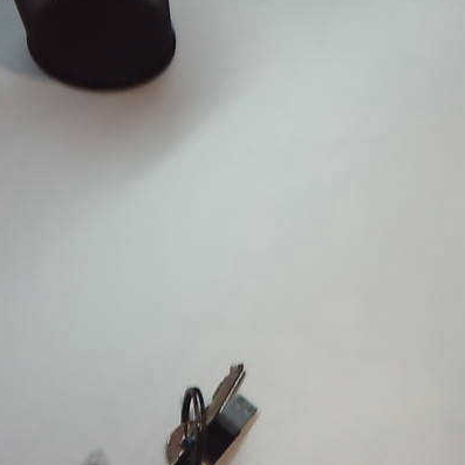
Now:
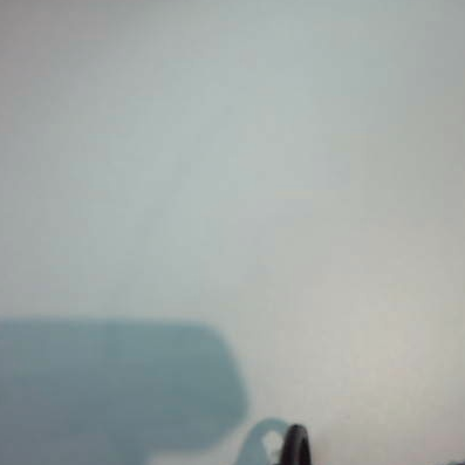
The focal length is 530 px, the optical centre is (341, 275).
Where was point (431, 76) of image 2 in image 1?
[247, 227]
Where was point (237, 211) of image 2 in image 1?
[146, 293]
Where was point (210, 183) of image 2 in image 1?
[133, 281]
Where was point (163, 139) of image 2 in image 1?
[110, 262]
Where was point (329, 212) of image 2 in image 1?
[192, 292]
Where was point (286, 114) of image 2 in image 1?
[172, 247]
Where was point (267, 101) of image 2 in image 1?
[163, 242]
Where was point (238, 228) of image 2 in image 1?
[146, 302]
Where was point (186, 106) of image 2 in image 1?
[123, 246]
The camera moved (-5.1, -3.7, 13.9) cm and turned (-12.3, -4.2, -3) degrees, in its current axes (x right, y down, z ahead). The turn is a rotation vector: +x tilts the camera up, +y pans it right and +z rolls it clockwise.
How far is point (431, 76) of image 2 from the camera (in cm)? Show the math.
Match in image 1: (247, 227)
Lens distortion: small
Without the rotation = (247, 227) rotated by (12.3, 4.2, 3) degrees = (289, 105)
Disparity in x = 289 - 431 = -142 px
Pixels from centre = 289 - 341 = -52 px
Depth = (focal length · move right - pixels from centre · move ahead) / disparity = (530 · (-5.1) - (-52) · 13.9) / (-142) = (-2703 - (-722.8)) / (-142) = -1980.2 / (-142) = 13.9 cm
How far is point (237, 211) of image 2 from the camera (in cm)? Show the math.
Match in image 1: (146, 293)
Lens distortion: small
Without the rotation = (146, 293) rotated by (12.3, 4.2, 3) degrees = (188, 170)
Disparity in x = 188 - 237 = -49 px
Pixels from centre = 188 - 341 = -153 px
Depth = (focal length · move right - pixels from centre · move ahead) / disparity = (530 · (-5.1) - (-153) · 13.9) / (-49) = (-2703 - (-2126.7)) / (-49) = -576.3 / (-49) = 11.8 cm
